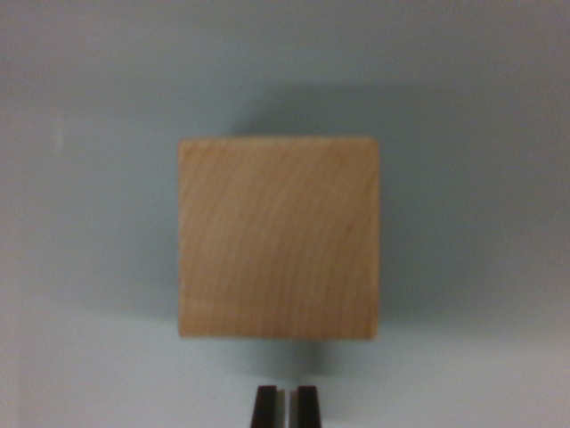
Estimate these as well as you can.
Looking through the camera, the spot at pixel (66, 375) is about 0.163 meters away.
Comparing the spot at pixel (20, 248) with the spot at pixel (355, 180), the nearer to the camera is the spot at pixel (355, 180).
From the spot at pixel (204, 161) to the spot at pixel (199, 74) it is 0.049 meters.
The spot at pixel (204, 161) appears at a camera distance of 0.118 meters.
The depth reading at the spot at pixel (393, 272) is 0.159 meters.
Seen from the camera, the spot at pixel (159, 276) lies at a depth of 0.161 meters.
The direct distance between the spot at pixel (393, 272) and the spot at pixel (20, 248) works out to 0.110 meters.
